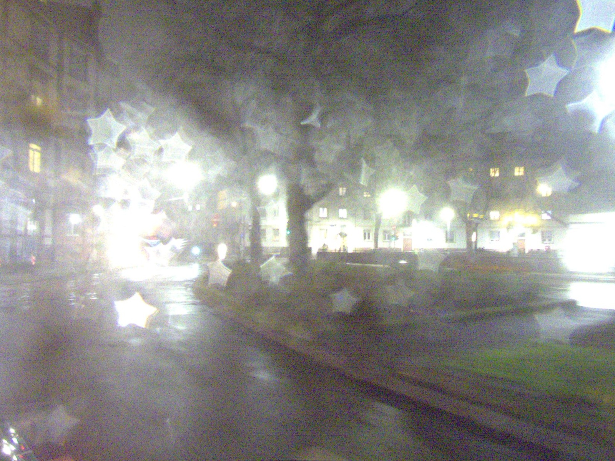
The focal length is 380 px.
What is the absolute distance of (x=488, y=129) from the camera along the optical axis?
21.5ft

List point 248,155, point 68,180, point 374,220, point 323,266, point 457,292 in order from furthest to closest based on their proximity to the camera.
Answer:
point 374,220, point 68,180, point 248,155, point 323,266, point 457,292

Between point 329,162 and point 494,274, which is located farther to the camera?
point 329,162

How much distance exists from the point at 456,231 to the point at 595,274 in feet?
128

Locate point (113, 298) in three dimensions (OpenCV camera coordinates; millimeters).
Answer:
(-5384, 1830, 10496)

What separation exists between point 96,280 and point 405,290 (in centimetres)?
1284

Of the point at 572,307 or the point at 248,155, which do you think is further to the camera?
the point at 248,155

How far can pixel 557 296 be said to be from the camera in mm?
8154

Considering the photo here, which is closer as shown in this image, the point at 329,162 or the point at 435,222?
the point at 329,162

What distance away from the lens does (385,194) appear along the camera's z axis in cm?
5085

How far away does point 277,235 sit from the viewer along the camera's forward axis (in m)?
53.5

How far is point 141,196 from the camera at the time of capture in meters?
70.2

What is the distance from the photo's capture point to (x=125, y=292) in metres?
11.5

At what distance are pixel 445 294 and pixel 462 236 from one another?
51.9m

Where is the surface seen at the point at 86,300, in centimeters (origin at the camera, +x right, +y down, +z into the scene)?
(-574, 176, 980)

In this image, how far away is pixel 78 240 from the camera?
26701mm

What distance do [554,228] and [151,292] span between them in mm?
55513

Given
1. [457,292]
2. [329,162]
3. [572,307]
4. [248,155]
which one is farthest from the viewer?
[248,155]

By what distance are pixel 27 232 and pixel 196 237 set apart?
54.9m

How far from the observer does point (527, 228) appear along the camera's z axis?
5346 centimetres

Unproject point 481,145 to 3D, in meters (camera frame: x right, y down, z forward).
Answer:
(26.15, -12.50, 58.26)

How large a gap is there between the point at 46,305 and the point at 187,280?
7360 millimetres

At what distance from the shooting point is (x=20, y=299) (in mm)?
9751
